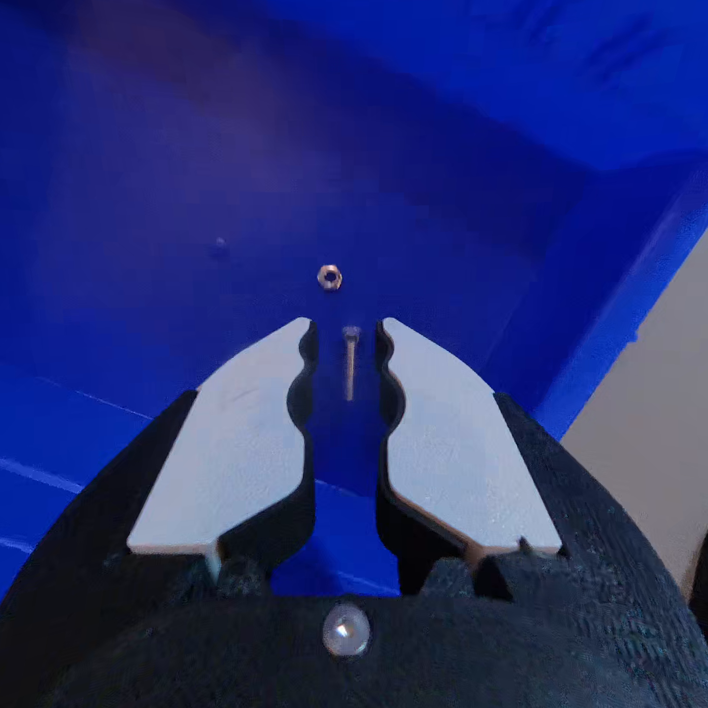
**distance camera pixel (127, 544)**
2.5 inches

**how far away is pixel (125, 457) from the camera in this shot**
3.0 inches

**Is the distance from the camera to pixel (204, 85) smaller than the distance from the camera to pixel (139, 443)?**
No

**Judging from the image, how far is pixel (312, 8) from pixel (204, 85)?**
1.9 inches

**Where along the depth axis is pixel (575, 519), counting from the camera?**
2.7 inches

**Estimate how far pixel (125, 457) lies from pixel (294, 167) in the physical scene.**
5.2 inches

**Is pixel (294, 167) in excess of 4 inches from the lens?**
Yes

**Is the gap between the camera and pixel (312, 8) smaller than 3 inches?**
No

